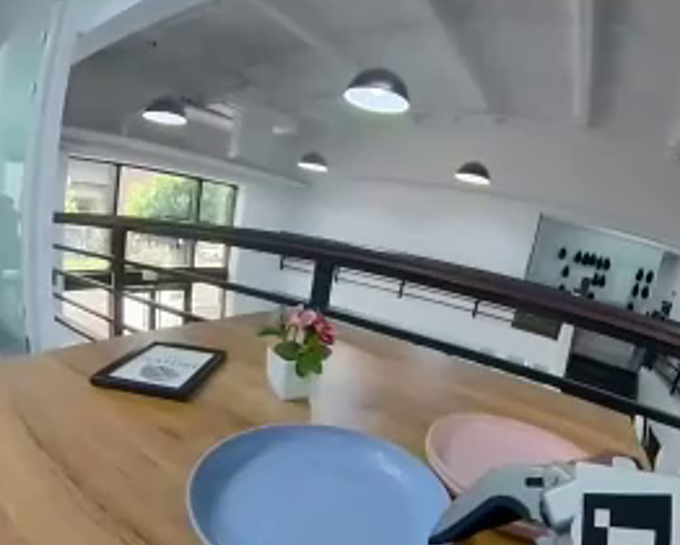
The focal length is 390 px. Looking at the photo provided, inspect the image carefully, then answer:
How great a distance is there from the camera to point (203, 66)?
5.085 meters

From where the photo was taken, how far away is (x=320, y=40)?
14.463 feet

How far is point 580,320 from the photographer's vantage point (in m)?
0.877

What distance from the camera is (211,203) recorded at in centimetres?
680.9

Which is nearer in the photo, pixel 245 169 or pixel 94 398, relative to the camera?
pixel 94 398

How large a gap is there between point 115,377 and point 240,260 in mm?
6766

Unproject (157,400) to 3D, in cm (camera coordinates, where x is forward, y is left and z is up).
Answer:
(49.5, 25.5, -16.6)

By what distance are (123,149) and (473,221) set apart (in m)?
5.136

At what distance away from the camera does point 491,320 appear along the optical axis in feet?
18.795

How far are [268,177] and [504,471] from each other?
6647mm

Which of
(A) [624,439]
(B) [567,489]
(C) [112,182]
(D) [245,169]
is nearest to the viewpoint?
(B) [567,489]

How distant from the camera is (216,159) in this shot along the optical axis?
5.877m

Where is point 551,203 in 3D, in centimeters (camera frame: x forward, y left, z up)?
(554.9, -311.0, 115.0)

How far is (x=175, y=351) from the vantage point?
2.171 feet

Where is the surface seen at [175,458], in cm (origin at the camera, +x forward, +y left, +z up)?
(37.4, 18.3, -19.1)

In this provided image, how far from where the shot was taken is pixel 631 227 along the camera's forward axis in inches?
197.32

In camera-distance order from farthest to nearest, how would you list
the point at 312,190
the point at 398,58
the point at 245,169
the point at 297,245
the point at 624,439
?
the point at 312,190
the point at 245,169
the point at 398,58
the point at 297,245
the point at 624,439

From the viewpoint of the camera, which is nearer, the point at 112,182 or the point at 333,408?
the point at 333,408

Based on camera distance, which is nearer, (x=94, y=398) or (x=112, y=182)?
(x=94, y=398)

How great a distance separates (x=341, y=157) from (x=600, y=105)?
159.10 inches

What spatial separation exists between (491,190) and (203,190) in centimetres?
460.8

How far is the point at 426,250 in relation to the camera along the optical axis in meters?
6.563

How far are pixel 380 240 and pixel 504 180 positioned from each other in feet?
7.373
